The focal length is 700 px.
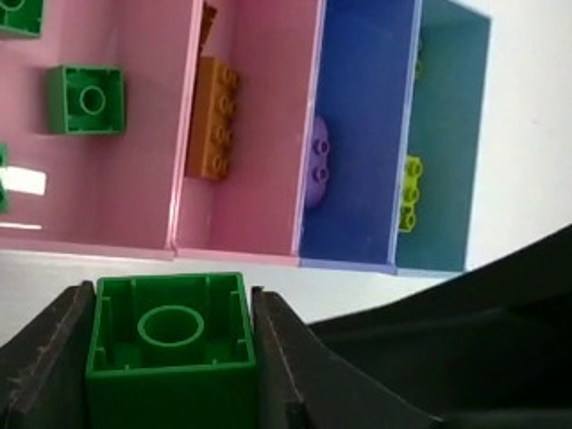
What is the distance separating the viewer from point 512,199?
62.0 centimetres

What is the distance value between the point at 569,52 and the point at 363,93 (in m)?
0.340

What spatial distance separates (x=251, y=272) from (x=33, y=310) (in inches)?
5.47

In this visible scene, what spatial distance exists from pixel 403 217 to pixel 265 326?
344 mm

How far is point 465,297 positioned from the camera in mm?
175

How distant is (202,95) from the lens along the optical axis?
368 mm

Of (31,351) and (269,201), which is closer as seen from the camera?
(31,351)

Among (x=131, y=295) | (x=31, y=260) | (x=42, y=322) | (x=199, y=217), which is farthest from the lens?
(x=199, y=217)

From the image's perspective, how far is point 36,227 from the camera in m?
0.326

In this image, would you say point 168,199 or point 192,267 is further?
point 192,267

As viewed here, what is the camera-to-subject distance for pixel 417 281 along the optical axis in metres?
0.535

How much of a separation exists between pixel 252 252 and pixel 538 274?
182mm

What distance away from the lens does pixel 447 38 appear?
475mm

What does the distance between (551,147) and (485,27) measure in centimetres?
24.2

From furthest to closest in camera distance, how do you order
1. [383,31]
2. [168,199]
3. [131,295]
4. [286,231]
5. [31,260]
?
[383,31] → [286,231] → [31,260] → [168,199] → [131,295]

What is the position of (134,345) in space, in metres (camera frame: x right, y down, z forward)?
(-0.031, 0.027, 0.140)

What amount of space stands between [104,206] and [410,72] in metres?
0.188

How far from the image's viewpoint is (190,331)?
0.140m

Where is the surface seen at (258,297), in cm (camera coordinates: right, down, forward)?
(-0.6, 1.6, 13.7)

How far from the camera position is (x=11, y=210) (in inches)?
12.51

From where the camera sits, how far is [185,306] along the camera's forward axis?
0.481ft

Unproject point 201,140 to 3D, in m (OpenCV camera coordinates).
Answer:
(-0.045, -0.039, 0.368)

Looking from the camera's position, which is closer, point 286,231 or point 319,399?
point 319,399
